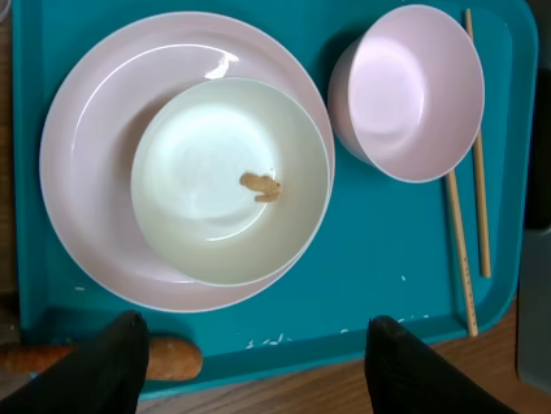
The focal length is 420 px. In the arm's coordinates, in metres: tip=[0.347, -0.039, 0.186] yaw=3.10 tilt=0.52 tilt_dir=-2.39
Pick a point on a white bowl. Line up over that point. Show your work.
White bowl: pixel (233, 129)
Going straight down, the gripper lands at: (150, 214)
Gap right in the image ≈ 0.057 m
Gap up in the image ≈ 0.051 m
Image right, in the arm's axes = (cos(yaw), sin(yaw)) = (cos(3.10), sin(3.10)) = (-0.999, 0.042)
Image up, in the arm's axes = (-sin(yaw), cos(yaw)) = (-0.042, -0.999)
Move = gap right × image right + gap up × image up = 0.057 × (-0.999, 0.042) + 0.051 × (-0.042, -0.999) = (-0.059, -0.049) m
Goal = tip + move = (0.347, -0.039) + (-0.059, -0.049) = (0.288, -0.088) m
Length of the move = √((-0.059)² + (-0.049)²) = 0.077 m
Lined up already (within 0.02 m)? 0.077 ≥ 0.02, so no
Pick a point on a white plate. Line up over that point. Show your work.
White plate: pixel (177, 50)
Going straight down, the gripper lands at: (150, 214)
Gap right in the image ≈ 0.019 m
Gap up in the image ≈ 0.098 m
Image right, in the arm's axes = (cos(yaw), sin(yaw)) = (cos(3.10), sin(3.10)) = (-0.999, 0.042)
Image up, in the arm's axes = (-sin(yaw), cos(yaw)) = (-0.042, -0.999)
Move = gap right × image right + gap up × image up = 0.019 × (-0.999, 0.042) + 0.098 × (-0.042, -0.999) = (-0.023, -0.097) m
Goal = tip + move = (0.347, -0.039) + (-0.023, -0.097) = (0.324, -0.136) m
Length of the move = √((-0.023)² + (-0.097)²) = 0.100 m
Lined up already (within 0.02 m)? 0.100 ≥ 0.02, so no
